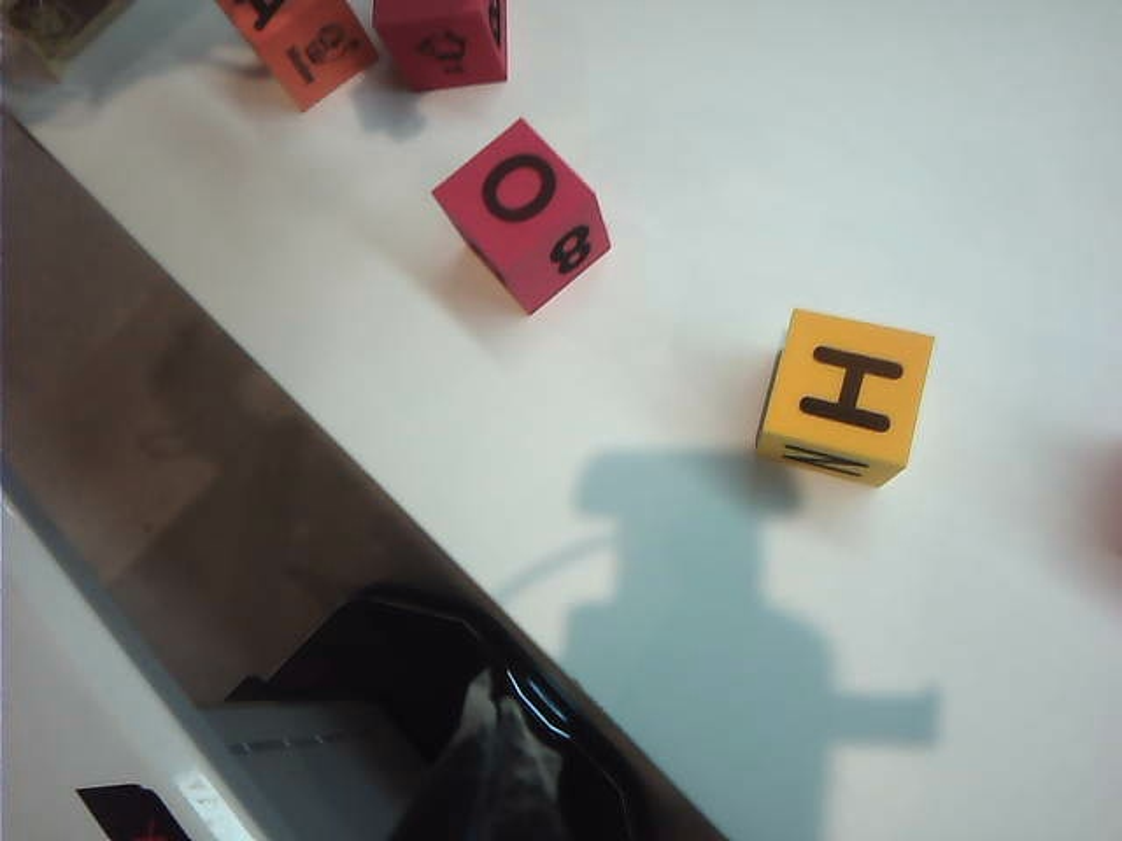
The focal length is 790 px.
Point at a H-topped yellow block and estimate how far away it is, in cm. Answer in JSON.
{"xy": [847, 381], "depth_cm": 28.3}
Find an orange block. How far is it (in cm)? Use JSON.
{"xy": [312, 42], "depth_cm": 37.3}
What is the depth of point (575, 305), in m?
0.356
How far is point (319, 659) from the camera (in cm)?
99.6
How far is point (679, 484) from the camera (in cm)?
33.3
